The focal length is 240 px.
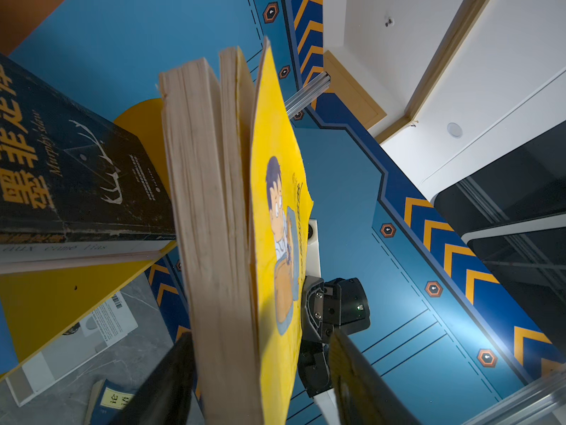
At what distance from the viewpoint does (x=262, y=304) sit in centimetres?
8.1

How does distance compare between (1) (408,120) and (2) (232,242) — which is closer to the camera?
(2) (232,242)

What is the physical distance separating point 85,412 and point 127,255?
473 mm

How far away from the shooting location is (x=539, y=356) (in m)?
0.68

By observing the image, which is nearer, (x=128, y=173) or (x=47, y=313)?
(x=128, y=173)

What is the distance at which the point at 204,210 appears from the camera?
7.4 cm

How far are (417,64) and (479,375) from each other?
6.726 feet

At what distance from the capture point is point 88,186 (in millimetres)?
183

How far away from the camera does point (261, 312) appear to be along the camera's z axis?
8.0cm

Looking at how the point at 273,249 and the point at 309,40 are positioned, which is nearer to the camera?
the point at 273,249

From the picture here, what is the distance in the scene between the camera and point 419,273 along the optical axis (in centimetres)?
74.9

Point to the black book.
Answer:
(42, 154)

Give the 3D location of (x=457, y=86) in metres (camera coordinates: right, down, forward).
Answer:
(1.239, -0.845, 1.802)

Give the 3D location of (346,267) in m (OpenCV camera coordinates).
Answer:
(0.198, 0.163, 0.784)

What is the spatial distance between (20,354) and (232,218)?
463 mm

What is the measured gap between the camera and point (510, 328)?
69.6 centimetres

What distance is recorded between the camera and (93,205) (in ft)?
0.58

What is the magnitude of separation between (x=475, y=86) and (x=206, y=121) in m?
2.21
